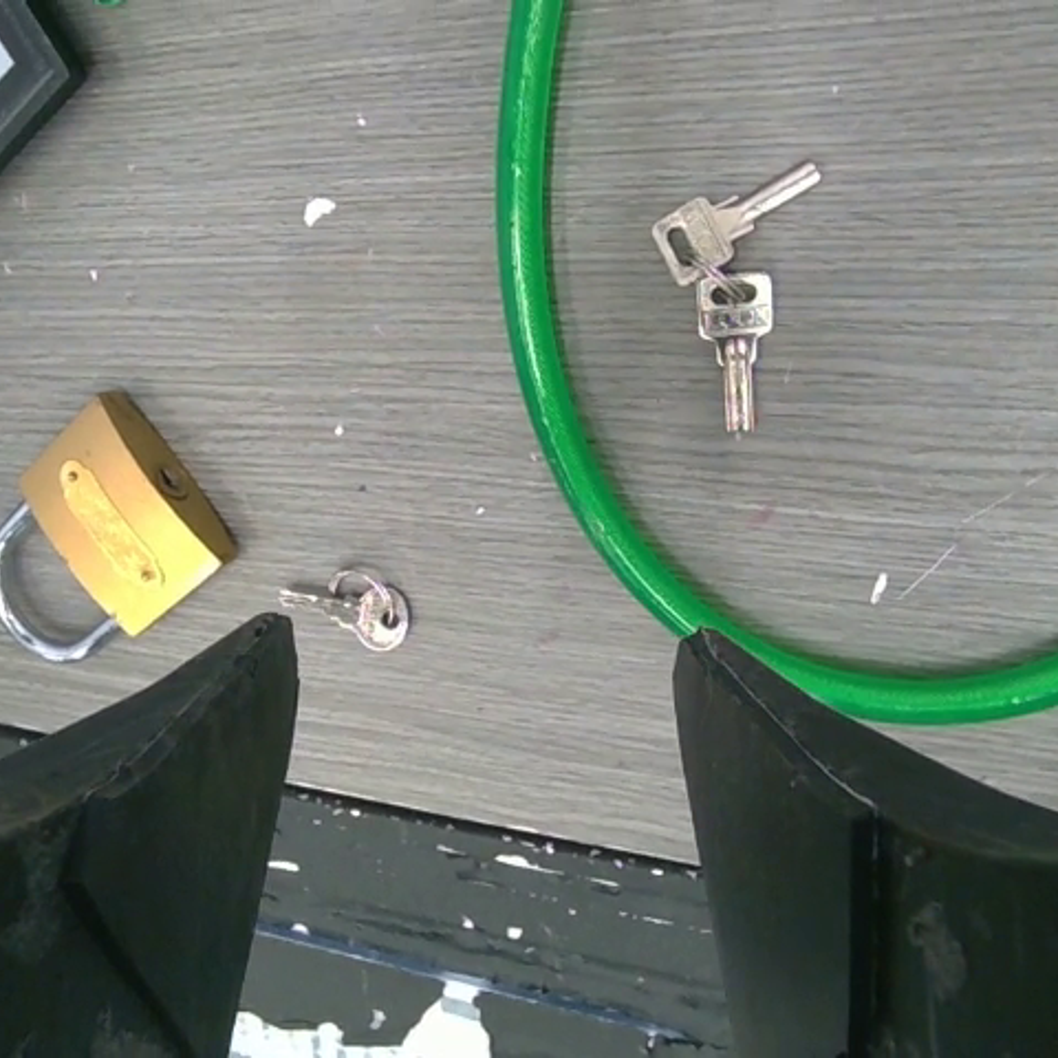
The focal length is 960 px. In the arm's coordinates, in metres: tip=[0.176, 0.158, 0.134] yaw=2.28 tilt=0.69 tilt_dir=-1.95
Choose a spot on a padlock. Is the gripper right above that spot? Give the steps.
Padlock: pixel (117, 505)
Where the gripper would land: (653, 478)
Gap right in the image ≈ -0.165 m
Gap up in the image ≈ -0.018 m
Image right, in the arm's axes = (cos(yaw), sin(yaw)) = (cos(2.28), sin(2.28)) = (-0.651, 0.759)
Image up, in the arm's axes = (-sin(yaw), cos(yaw)) = (-0.759, -0.651)
Move = gap right × image right + gap up × image up = -0.165 × (-0.651, 0.759) + (-0.018) × (-0.759, -0.651) = (0.121, -0.114) m
New position = tip + move = (0.176, 0.158) + (0.121, -0.114) = (0.297, 0.044) m
Distance to move = √(0.121² + (-0.114)²) = 0.166 m
Lined up (within 0.02 m)? 0.166 ≥ 0.02, so no
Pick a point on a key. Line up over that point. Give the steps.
Key: pixel (695, 232)
Where the gripper would land: (653, 478)
Gap right in the image ≈ 0.009 m
Gap up in the image ≈ 0.063 m
Image right, in the arm's axes = (cos(yaw), sin(yaw)) = (cos(2.28), sin(2.28)) = (-0.651, 0.759)
Image up, in the arm's axes = (-sin(yaw), cos(yaw)) = (-0.759, -0.651)
Move = gap right × image right + gap up × image up = 0.009 × (-0.651, 0.759) + 0.063 × (-0.759, -0.651) = (-0.054, -0.034) m
New position = tip + move = (0.176, 0.158) + (-0.054, -0.034) = (0.122, 0.124) m
Distance to move = √((-0.054)² + (-0.034)²) = 0.064 m
Lined up before the move (within 0.02 m)? 0.064 ≥ 0.02, so no
